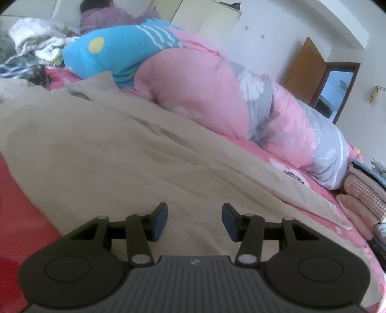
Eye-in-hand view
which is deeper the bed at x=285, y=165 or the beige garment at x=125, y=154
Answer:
I think the bed.
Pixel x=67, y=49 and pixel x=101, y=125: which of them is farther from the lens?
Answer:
Pixel x=67, y=49 is further away.
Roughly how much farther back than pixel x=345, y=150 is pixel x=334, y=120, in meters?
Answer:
1.177 m more distance.
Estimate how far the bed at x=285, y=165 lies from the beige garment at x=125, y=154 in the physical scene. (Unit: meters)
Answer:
About 0.579 m apart.
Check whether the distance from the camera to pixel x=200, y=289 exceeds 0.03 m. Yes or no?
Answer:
Yes.
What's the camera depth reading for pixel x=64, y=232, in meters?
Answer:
Looks like 0.100 m.
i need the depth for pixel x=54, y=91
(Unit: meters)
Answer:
The depth is 0.283 m.
